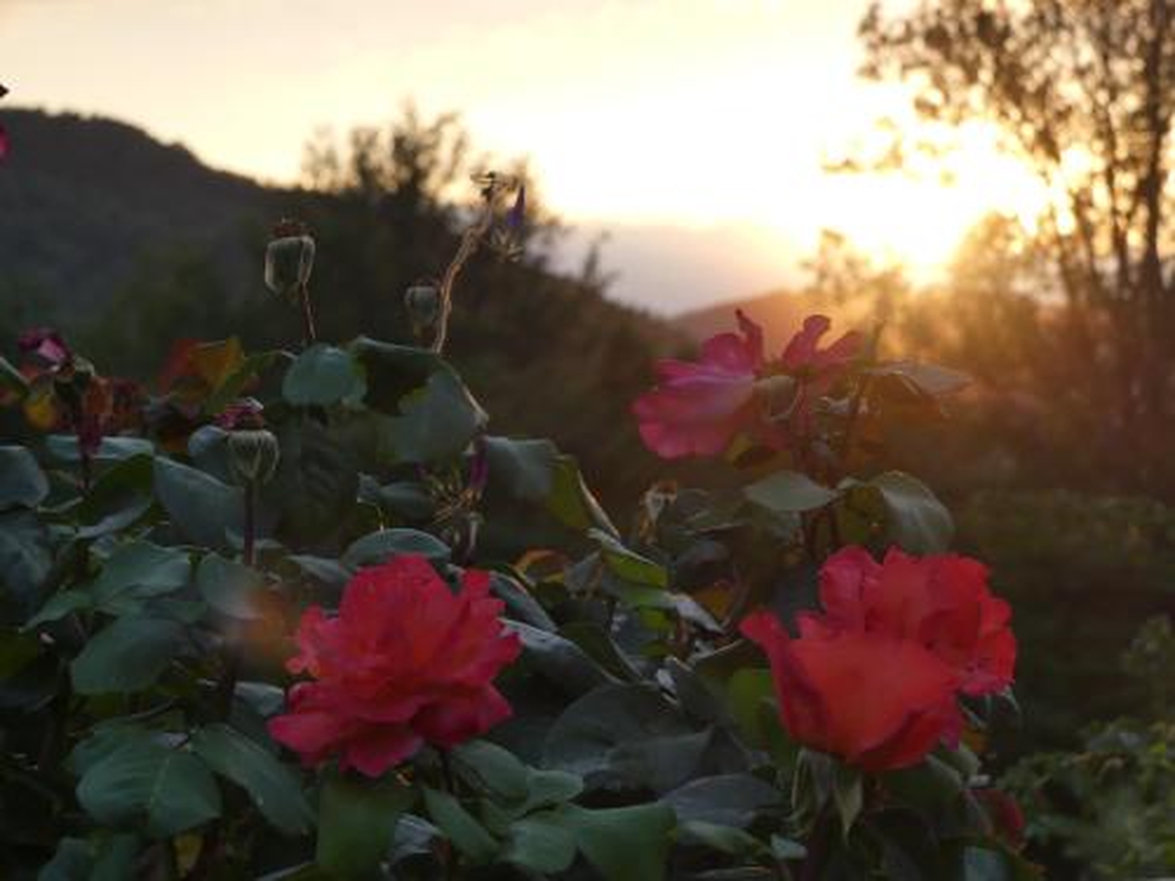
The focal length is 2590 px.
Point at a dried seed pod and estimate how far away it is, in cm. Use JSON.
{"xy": [290, 259], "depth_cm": 106.3}
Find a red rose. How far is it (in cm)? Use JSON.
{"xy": [887, 656], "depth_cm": 83.3}
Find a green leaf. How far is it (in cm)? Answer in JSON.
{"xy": [623, 741], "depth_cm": 95.6}
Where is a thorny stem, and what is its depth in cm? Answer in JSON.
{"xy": [231, 647], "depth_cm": 94.1}
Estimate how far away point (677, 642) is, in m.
1.116
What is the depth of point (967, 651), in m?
0.884
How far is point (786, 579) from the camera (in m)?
1.034
